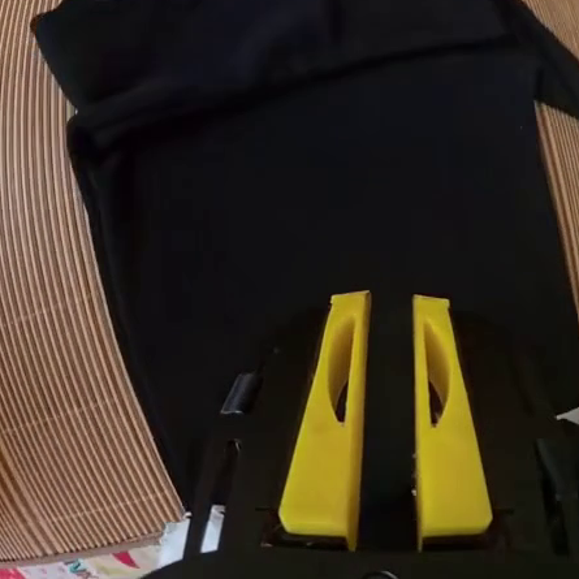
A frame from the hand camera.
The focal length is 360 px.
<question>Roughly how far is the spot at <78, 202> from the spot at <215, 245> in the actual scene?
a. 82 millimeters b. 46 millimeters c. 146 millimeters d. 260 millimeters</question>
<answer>c</answer>
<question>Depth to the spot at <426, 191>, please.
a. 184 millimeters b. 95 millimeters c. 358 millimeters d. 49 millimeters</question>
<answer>c</answer>
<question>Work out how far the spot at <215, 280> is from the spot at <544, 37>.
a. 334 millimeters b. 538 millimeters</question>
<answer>b</answer>
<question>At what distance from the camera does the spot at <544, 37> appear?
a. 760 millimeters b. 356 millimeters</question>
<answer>b</answer>
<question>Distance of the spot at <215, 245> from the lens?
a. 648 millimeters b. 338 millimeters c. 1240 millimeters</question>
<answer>b</answer>
